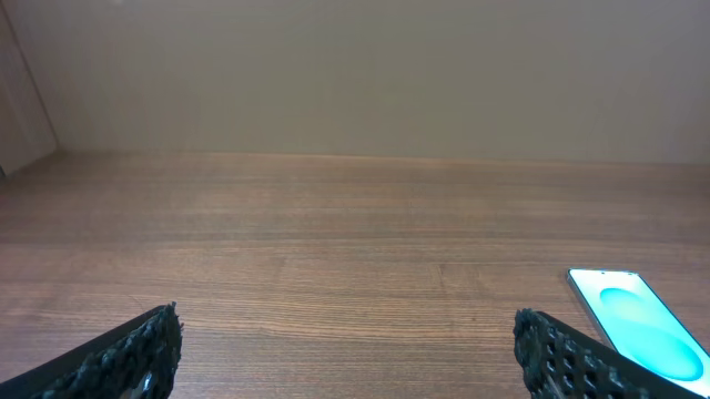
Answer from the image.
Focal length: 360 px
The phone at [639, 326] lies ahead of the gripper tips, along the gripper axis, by 154 millimeters.
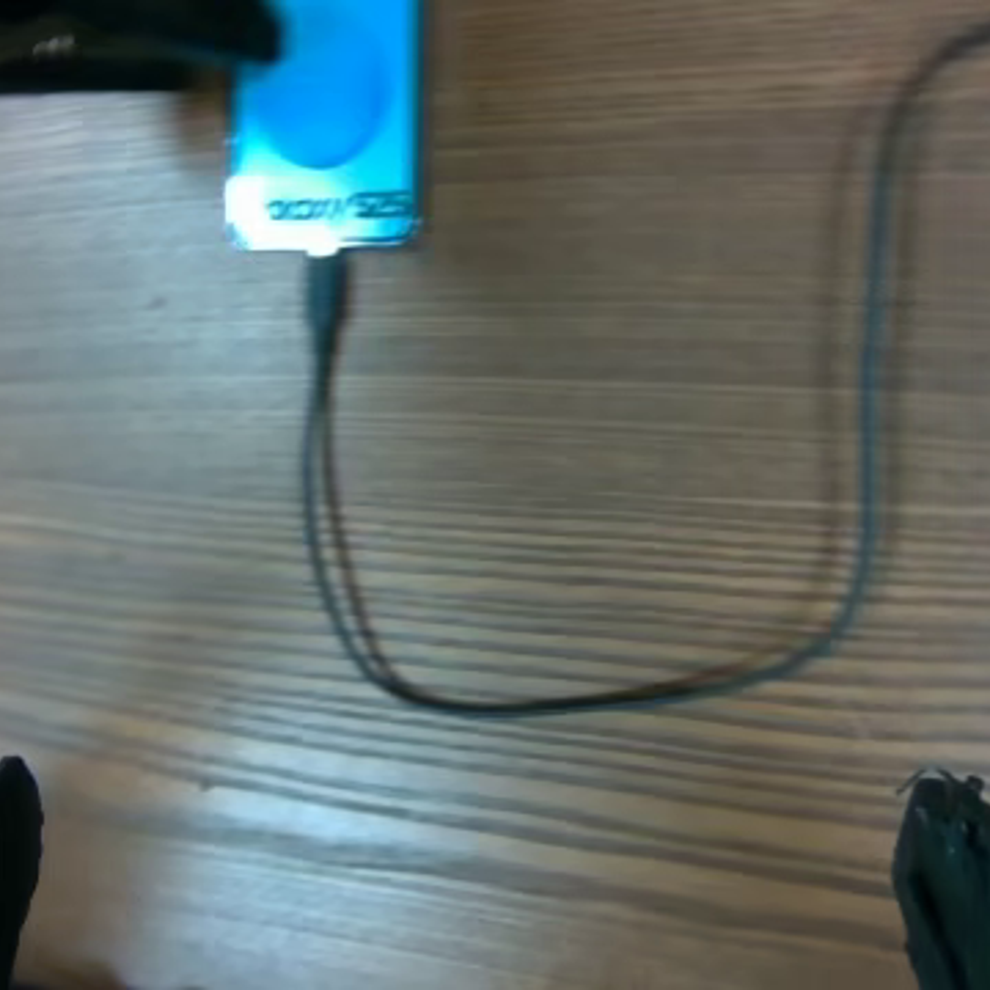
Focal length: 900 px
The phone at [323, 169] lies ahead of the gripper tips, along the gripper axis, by 248 millimeters.
